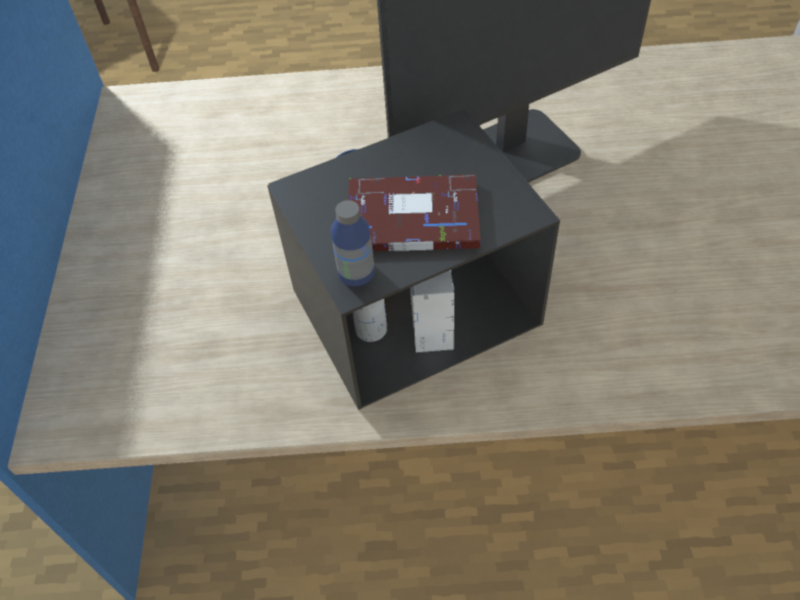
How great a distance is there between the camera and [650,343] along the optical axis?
1366 mm

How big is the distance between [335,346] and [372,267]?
193mm

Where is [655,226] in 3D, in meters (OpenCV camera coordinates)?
(0.472, -0.136, 1.517)

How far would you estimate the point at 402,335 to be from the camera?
139.2 cm

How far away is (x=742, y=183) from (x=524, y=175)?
41.4 cm

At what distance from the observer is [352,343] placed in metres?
1.387

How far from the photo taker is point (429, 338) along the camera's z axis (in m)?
1.339

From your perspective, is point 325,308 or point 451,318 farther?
point 451,318

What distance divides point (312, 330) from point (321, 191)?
10.95 inches

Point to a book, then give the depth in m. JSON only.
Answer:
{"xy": [419, 211], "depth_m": 1.187}

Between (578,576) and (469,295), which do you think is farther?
(578,576)

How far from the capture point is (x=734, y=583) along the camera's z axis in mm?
1771

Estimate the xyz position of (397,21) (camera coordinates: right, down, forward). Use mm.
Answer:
(-4, -427, 1259)

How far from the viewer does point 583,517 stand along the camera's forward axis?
1.874 metres

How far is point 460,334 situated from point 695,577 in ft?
2.827

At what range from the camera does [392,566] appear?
5.998ft

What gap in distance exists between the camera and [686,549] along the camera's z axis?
1.820 m

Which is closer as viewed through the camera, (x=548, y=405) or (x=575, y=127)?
(x=548, y=405)

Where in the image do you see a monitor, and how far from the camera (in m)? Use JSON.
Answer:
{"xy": [501, 65], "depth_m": 1.444}
